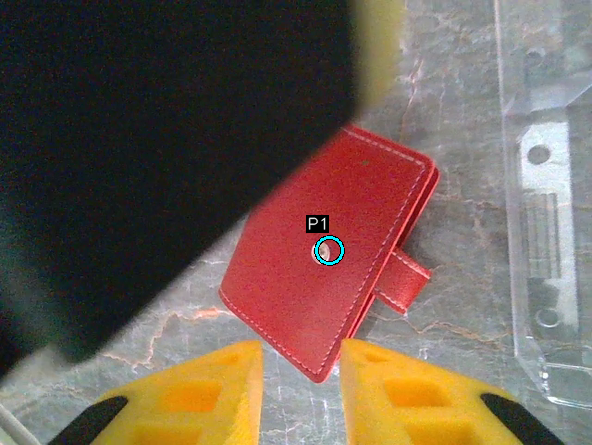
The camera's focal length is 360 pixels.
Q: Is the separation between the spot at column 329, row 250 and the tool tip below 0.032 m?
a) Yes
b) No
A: b
